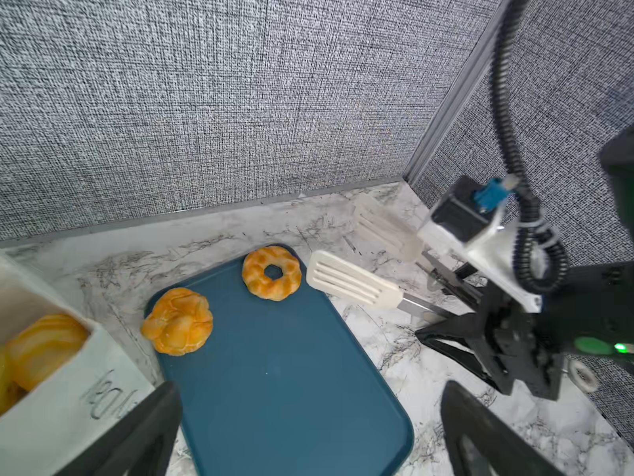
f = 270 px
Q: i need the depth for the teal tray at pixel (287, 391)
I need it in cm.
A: approximately 37.7cm
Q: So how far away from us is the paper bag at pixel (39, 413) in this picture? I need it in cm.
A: approximately 12.4cm
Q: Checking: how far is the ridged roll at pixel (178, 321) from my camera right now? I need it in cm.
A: approximately 34.8cm
